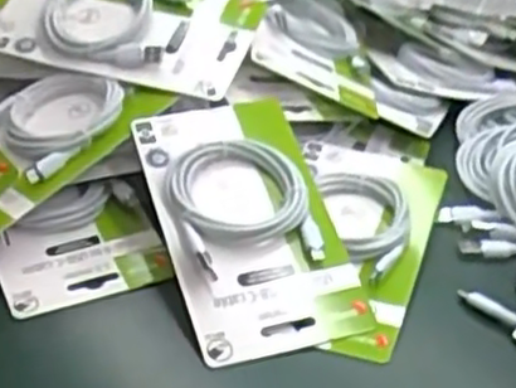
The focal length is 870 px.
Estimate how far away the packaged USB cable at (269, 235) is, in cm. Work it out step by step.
Endpoints: (209, 107), (289, 354)
Physical size ~ 15.5 cm
Size in the image = sqrt((289 - 209)**2 + (354 - 107)**2) = 260 px
Distance = focal length * physical size / size in the image = 870 * 15.5 / 260 = 51.9 cm
